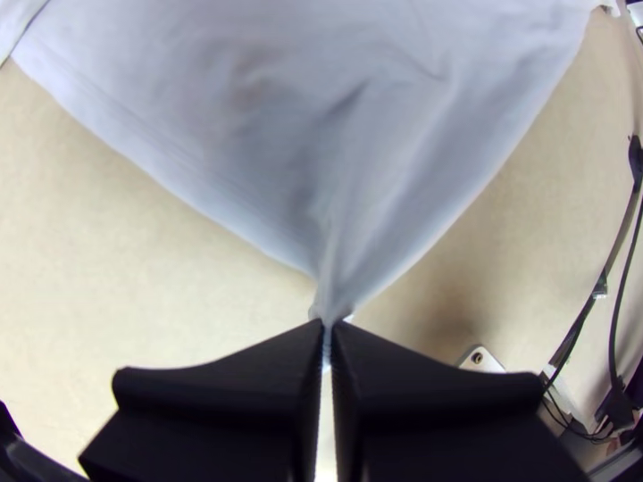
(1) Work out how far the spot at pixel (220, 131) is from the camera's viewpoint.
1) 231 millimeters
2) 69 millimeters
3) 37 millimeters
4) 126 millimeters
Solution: 4
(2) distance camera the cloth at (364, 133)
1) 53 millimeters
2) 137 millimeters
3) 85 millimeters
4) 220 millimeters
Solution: 2
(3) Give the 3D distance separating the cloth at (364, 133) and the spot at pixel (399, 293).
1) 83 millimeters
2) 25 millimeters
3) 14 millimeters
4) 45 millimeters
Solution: 1
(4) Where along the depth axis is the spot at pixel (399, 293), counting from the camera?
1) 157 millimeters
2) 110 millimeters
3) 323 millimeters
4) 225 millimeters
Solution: 1
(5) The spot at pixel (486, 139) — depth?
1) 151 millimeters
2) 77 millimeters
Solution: 1
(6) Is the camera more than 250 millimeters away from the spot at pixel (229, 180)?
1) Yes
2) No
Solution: 2
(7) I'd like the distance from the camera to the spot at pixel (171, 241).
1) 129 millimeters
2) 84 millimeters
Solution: 1
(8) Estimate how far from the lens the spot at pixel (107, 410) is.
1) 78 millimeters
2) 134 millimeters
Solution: 2
